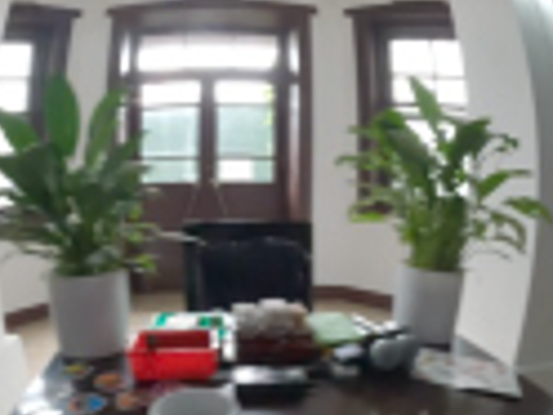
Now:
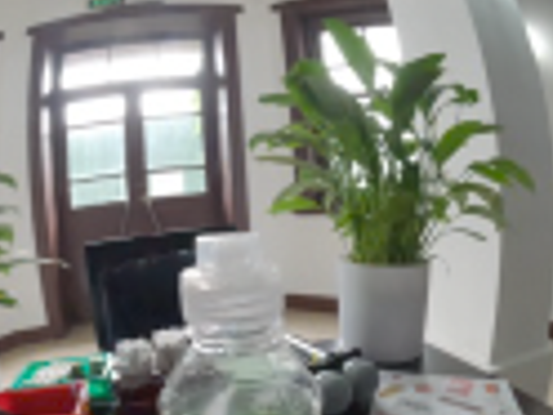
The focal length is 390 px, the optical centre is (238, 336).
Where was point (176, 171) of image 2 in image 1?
[245, 159]
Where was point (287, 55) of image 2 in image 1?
[358, 60]
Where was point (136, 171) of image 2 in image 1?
[206, 155]
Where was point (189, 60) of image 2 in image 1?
[263, 54]
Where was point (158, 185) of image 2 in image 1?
[227, 170]
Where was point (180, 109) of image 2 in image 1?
[253, 100]
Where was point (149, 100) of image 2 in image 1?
[223, 88]
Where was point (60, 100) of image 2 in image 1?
[136, 81]
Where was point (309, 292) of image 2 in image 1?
[361, 286]
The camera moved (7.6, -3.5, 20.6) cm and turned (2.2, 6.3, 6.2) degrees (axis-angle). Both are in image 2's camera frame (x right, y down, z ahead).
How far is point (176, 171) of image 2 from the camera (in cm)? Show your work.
Match in image 1: (245, 159)
Lens distortion: too large to triangulate
Estimated depth ~ 336.0 cm
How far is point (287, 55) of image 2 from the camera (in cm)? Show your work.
Match in image 1: (358, 60)
Lens distortion: too large to triangulate
Estimated depth ~ 276.3 cm
